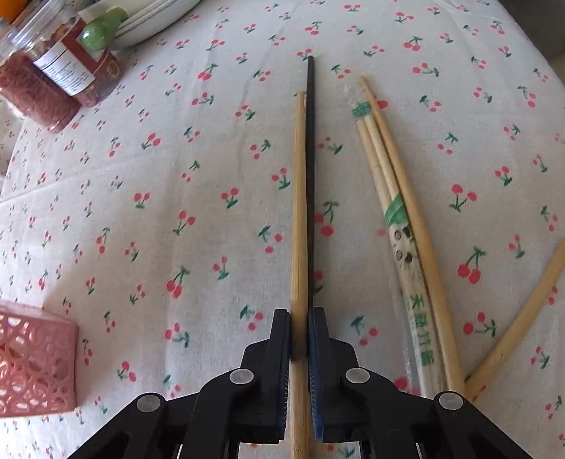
Question: Compute the depth of the wooden chopstick at pixel (298, 207) in camera coordinates. (Unit: cm) Answer in a sentence.
Answer: From where the picture was taken, the wooden chopstick at pixel (298, 207) is about 14.3 cm away.

Question: Compute the depth of the spot at (80, 288) in camera coordinates. (Unit: cm) Answer in a sentence.
Answer: From where the picture was taken, the spot at (80, 288) is about 17.5 cm away.

Question: Compute the depth of the cherry-print tablecloth at pixel (156, 167) in camera coordinates. (Unit: cm) Answer in a sentence.
Answer: From where the picture was taken, the cherry-print tablecloth at pixel (156, 167) is about 18.5 cm away.

Question: Compute the depth of the spot at (386, 182) in camera coordinates. (Unit: cm) Answer in a sentence.
Answer: From where the picture was taken, the spot at (386, 182) is about 13.8 cm away.

Question: Compute the depth of the spot at (522, 57) in camera coordinates. (Unit: cm) Answer in a sentence.
Answer: From where the picture was taken, the spot at (522, 57) is about 14.0 cm away.

